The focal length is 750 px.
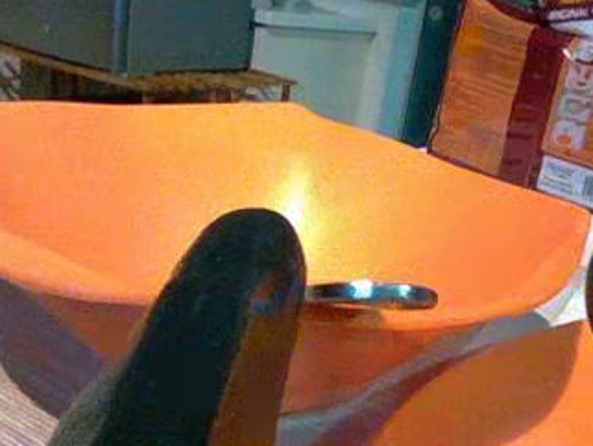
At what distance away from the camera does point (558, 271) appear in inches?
7.40

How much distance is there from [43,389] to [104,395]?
159mm

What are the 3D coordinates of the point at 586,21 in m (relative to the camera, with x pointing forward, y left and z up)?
(0.469, -0.190, 0.133)

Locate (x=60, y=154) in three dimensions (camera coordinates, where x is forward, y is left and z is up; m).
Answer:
(0.267, 0.080, 0.024)

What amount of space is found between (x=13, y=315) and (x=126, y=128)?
0.08 metres

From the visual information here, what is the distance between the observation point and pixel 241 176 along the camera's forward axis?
30.6 centimetres

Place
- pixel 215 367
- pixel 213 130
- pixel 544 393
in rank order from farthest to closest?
1. pixel 213 130
2. pixel 544 393
3. pixel 215 367

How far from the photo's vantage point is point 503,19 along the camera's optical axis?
50.5cm

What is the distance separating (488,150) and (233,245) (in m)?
0.47

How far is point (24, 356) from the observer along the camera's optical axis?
229 mm

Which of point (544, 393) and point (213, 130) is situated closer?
point (544, 393)

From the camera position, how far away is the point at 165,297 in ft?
0.26

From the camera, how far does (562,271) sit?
0.620 feet

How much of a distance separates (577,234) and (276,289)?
0.15m

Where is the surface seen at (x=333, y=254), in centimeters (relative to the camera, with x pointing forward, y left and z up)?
(28.5, -1.4, -1.1)

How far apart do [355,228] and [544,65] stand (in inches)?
10.45

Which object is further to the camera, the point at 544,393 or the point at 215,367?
the point at 544,393

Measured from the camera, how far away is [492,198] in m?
0.27

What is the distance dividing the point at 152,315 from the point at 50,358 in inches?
6.53

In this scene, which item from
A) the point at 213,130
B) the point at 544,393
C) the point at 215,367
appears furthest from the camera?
the point at 213,130

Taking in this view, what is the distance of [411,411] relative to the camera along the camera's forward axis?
19.4cm

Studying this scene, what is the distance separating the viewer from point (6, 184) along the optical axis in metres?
0.24
